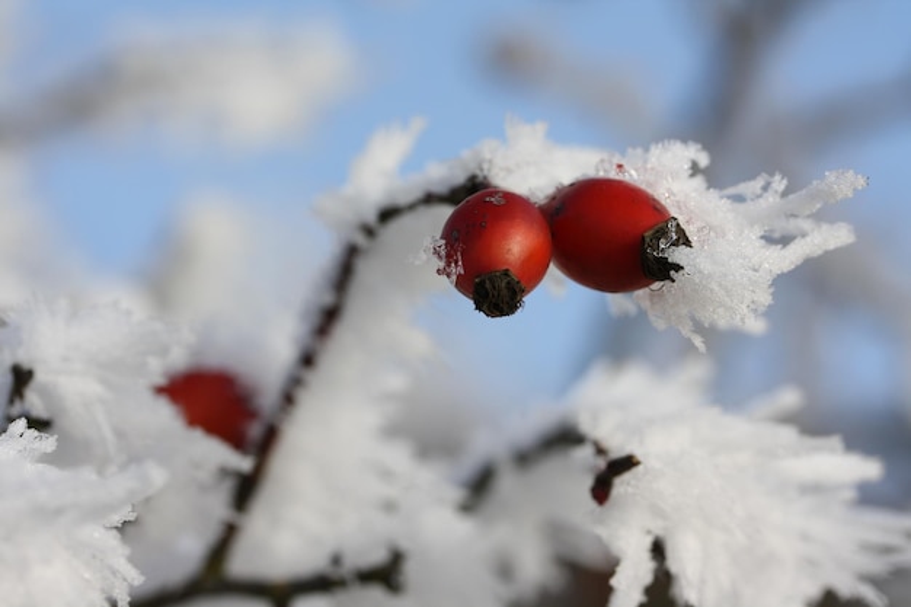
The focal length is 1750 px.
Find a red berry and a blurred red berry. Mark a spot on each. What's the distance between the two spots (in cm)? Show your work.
Red berry: at (611, 235), depth ≈ 16.8 cm
Blurred red berry: at (213, 403), depth ≈ 23.4 cm
Offset in the image plane ≈ 5.1 cm
Depth offset = 23.4 − 16.8 = 6.6 cm
Total distance = √(offset in the image plane² + depth offset²) = √(5.1² + 6.6²) = 8.3 cm
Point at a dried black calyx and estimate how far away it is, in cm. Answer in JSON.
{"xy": [661, 249], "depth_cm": 16.6}
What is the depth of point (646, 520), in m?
0.183
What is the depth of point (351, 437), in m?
0.236
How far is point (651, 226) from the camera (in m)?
0.168
